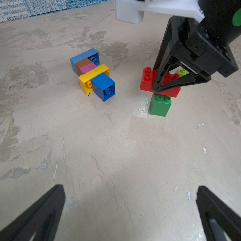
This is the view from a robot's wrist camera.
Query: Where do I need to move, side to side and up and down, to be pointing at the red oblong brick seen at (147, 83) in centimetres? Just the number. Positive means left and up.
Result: (-2.5, 2.8)
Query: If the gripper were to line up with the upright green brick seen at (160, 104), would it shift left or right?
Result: right
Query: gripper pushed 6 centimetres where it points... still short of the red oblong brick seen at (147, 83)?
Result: Yes.
